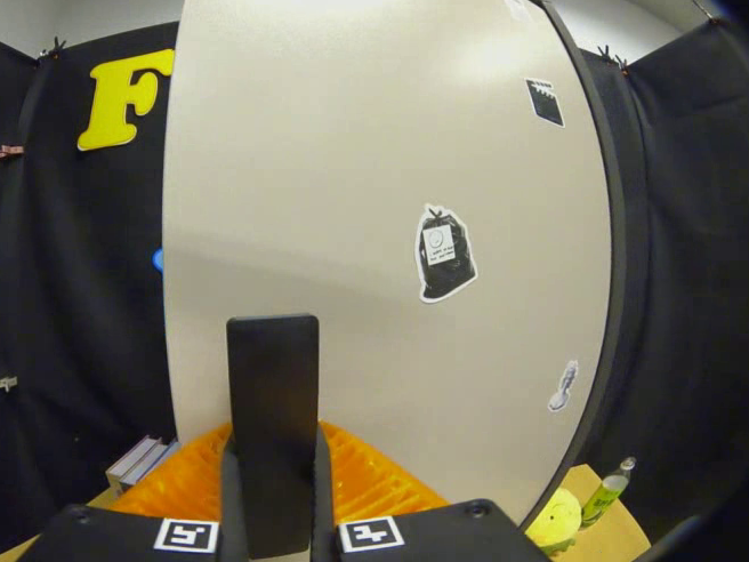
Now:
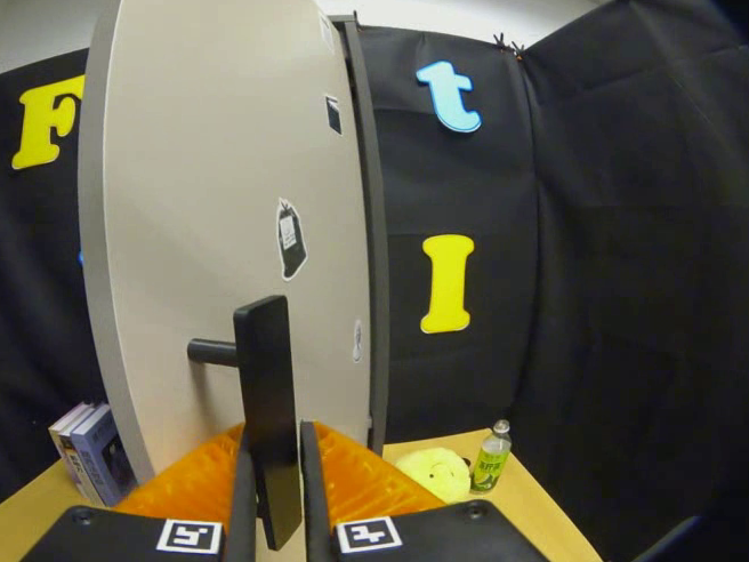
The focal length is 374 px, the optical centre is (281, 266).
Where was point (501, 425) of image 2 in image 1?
[628, 462]
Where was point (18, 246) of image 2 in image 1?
[80, 238]
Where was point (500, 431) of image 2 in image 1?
[625, 468]
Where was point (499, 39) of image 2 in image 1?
[604, 51]
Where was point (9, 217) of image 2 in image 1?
[69, 205]
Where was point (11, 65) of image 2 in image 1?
[82, 38]
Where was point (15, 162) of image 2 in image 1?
[81, 143]
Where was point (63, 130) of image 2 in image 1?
[142, 108]
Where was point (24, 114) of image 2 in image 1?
[95, 90]
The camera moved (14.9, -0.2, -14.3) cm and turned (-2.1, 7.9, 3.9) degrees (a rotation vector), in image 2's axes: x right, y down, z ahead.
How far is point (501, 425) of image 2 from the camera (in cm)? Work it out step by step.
Same point in image 1: (628, 462)
Lens distortion: too large to triangulate
Depth by eye ≈ 58.8 cm
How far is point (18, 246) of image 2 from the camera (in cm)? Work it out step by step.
Same point in image 1: (80, 238)
Lens distortion: too large to triangulate
Depth by eye ≈ 88.4 cm
